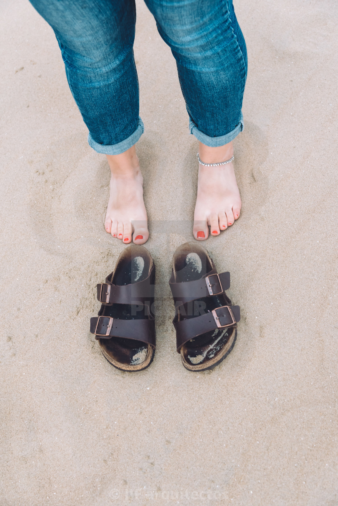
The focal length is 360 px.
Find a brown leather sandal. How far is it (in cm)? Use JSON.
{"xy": [202, 309], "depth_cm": 68.8}
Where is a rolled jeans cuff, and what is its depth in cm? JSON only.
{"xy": [119, 144], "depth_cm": 67.3}
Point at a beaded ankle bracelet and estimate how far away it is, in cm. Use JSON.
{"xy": [214, 164], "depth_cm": 74.5}
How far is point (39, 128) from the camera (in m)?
0.928
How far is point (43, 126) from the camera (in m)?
0.930
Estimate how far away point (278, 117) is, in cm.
86.5
